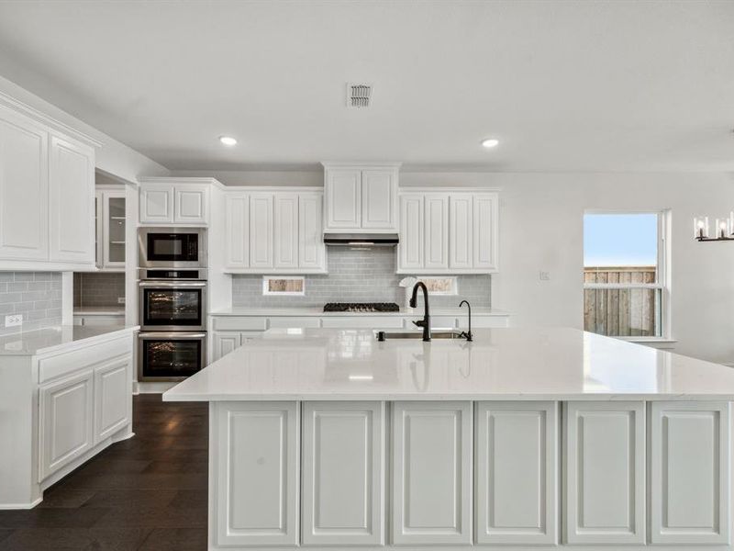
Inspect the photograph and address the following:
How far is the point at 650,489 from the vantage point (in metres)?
1.77

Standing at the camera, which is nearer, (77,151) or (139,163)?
(77,151)

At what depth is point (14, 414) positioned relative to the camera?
2330mm

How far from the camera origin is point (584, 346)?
8.28 feet

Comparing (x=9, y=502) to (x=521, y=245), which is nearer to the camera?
(x=9, y=502)

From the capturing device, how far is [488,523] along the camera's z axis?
69.5 inches

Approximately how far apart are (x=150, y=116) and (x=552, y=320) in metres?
4.85

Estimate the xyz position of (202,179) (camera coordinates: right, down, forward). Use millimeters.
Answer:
(-1735, -1011, 4589)

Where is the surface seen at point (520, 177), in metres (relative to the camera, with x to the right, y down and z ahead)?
(1.91, -1.21, 5.46)

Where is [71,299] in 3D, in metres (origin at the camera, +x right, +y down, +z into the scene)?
(-2.33, 0.19, 3.41)

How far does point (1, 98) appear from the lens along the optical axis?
7.73 ft

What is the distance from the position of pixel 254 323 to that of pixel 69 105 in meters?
2.50

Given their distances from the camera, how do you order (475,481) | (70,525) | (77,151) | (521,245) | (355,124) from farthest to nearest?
1. (521,245)
2. (355,124)
3. (77,151)
4. (70,525)
5. (475,481)

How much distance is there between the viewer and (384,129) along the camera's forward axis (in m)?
3.78

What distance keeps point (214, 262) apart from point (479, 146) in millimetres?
3008

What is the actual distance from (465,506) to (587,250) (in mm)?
4701

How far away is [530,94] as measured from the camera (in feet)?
9.90

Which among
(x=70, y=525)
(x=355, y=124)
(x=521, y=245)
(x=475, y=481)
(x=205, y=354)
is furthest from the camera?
(x=521, y=245)

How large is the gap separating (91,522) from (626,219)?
6130mm

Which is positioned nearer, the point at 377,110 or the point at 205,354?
the point at 377,110

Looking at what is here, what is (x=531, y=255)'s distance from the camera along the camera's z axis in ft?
18.0

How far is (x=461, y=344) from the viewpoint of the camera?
8.49 ft

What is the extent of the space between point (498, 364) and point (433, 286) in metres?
3.42
